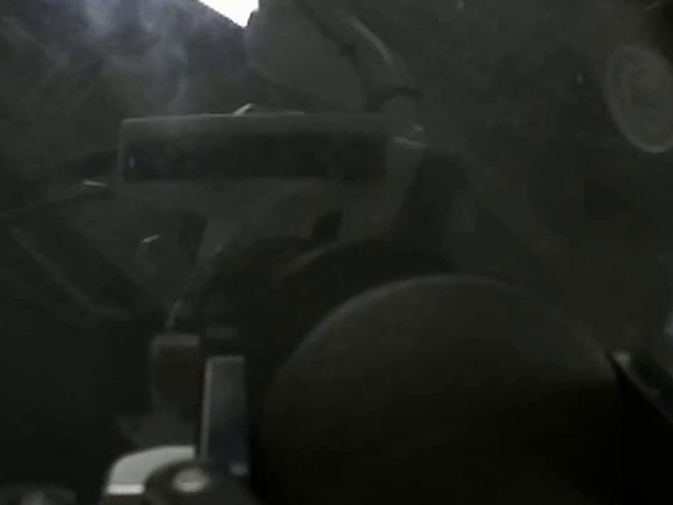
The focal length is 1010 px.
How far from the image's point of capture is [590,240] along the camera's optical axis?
10.24 inches

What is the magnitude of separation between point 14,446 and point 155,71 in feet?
0.323

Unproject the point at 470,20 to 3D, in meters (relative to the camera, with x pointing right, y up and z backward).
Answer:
(0.031, 0.055, -0.246)

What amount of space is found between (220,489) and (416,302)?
46mm

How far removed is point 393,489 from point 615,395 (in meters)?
0.037

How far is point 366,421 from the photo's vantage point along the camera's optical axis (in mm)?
148

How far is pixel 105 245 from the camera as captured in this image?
0.784ft

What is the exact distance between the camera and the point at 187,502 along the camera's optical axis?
0.115 metres

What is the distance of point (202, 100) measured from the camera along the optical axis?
9.36 inches

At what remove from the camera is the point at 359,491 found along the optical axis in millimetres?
147

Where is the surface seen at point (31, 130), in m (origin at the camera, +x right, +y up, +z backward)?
(-0.071, 0.028, -0.231)

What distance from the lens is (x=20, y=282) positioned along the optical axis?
237mm

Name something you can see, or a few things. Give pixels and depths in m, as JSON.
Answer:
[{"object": "round black knob", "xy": [441, 465], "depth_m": 0.150}]

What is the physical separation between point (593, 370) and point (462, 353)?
0.068 ft

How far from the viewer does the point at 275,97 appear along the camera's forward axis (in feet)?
0.790
